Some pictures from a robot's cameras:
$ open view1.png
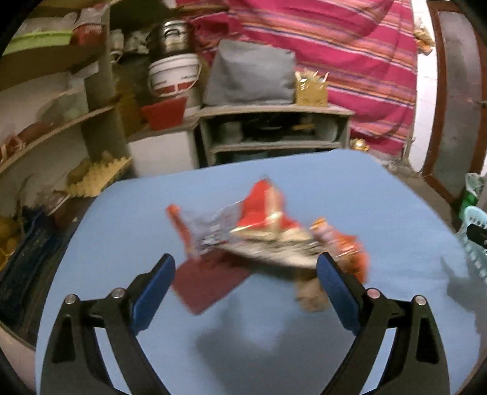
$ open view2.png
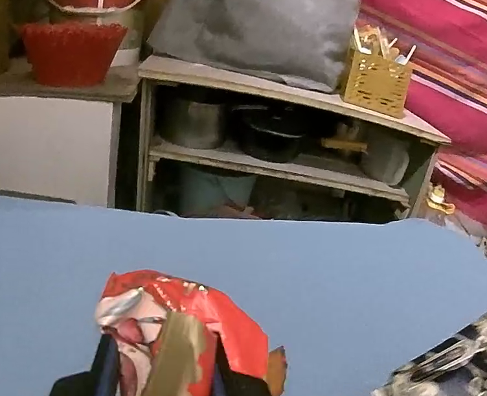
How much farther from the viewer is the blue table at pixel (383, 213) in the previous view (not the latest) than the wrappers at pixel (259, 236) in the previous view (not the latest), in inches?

The blue table at pixel (383, 213) in the previous view (not the latest) sits deeper in the scene than the wrappers at pixel (259, 236) in the previous view (not the latest), by 3.1 inches.

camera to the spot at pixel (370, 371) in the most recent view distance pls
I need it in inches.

The z-distance from the camera to the spot at pixel (370, 371) in the most recent view is 11.3 inches.

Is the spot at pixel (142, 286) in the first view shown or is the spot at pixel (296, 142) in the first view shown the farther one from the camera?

Between the spot at pixel (142, 286) in the first view shown and the spot at pixel (296, 142) in the first view shown, the more distant from the lens is the spot at pixel (296, 142) in the first view shown.

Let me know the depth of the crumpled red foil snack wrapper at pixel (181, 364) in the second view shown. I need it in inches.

Looking through the camera, the crumpled red foil snack wrapper at pixel (181, 364) in the second view shown is about 3.9 inches away.

